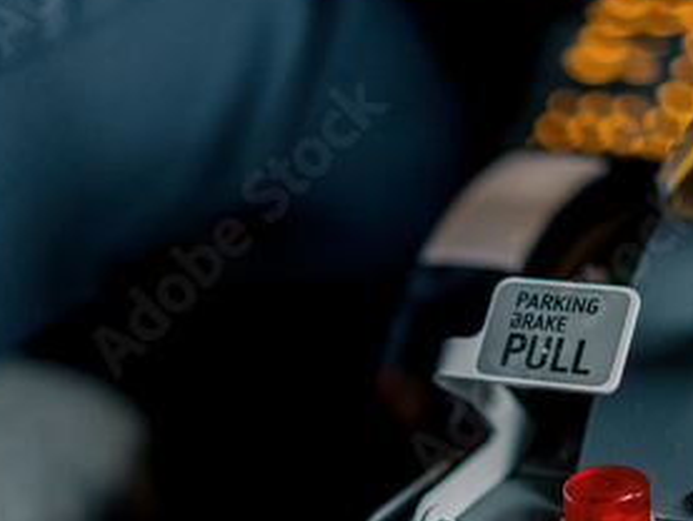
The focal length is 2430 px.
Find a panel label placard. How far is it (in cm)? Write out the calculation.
Location: (559, 334)
Edges: (484, 339), (634, 329)
Apparent span = sqrt((634 - 484)**2 + (339 - 329)**2) = 150 px
Physical span ~ 4.1 cm
Distance = focal length * physical span / apparent span = 2430 * 4.1 / 150 = 66.4 cm
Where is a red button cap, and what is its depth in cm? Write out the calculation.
Location: (606, 504)
Edges: (566, 509), (649, 502)
Apparent span = sqrt((649 - 566)**2 + (509 - 502)**2) = 83 px
Physical span ~ 2.2 cm
Distance = focal length * physical span / apparent span = 2430 * 2.2 / 83 = 64.4 cm
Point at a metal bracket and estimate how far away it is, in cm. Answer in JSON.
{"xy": [479, 462], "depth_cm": 68.3}
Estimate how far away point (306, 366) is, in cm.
89.6
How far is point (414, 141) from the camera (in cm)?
91.9
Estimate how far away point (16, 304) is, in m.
0.755
